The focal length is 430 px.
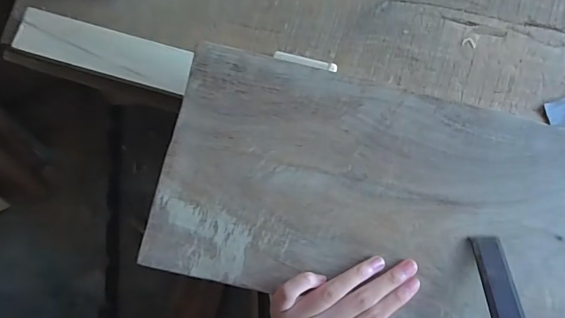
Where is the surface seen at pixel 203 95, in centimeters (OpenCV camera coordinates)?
(-6.5, -5.3, 39.2)

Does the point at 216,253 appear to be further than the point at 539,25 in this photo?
No

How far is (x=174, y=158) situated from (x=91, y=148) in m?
0.567

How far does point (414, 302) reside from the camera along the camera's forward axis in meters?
0.326

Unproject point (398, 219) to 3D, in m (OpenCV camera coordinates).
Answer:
(0.098, 0.051, 0.343)

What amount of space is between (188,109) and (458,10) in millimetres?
320

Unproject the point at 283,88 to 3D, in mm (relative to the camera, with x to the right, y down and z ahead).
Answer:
(4, -61, 386)

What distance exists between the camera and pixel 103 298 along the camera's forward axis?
2.688ft

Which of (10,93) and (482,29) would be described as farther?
(10,93)

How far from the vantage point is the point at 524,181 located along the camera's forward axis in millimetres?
340

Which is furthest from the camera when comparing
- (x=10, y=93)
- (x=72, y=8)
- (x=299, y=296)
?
(x=10, y=93)

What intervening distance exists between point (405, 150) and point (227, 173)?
0.501ft

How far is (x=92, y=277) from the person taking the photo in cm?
83.1

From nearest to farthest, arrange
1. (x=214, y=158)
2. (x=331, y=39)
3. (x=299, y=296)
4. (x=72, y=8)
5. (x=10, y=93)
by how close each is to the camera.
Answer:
(x=299, y=296)
(x=214, y=158)
(x=331, y=39)
(x=72, y=8)
(x=10, y=93)

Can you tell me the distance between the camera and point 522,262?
32.4cm

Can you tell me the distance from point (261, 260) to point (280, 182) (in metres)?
0.067

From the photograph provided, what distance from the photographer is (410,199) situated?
1.139ft

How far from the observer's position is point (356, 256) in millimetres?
339

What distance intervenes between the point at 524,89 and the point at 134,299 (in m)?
0.729

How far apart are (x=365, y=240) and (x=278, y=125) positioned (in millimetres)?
123

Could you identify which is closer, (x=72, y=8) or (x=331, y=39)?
(x=331, y=39)

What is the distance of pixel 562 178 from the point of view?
1.100 feet

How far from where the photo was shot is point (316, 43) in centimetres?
50.7
